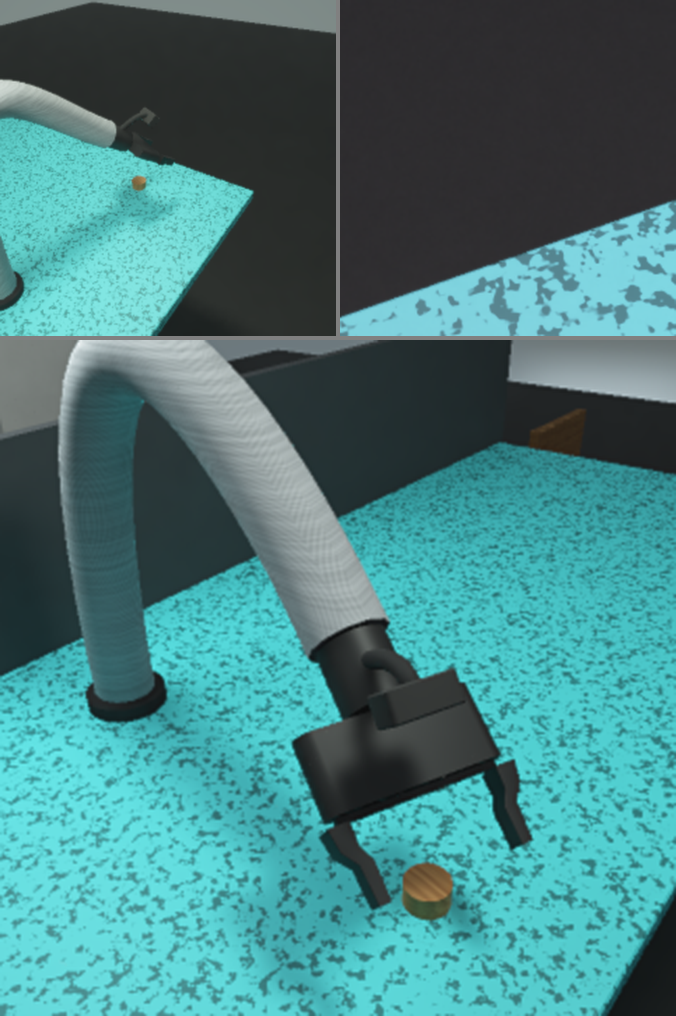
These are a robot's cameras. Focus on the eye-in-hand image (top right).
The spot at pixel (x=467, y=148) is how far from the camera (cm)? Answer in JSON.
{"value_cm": 119.6}
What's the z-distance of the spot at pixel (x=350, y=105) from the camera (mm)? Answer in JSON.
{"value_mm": 1294}
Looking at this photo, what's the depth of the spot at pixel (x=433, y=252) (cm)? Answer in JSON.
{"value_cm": 103.2}
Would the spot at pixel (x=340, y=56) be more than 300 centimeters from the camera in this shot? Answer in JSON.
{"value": false}
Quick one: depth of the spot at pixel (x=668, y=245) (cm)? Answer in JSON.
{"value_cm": 25.8}
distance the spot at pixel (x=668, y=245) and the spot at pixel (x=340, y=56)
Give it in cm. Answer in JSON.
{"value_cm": 127.4}
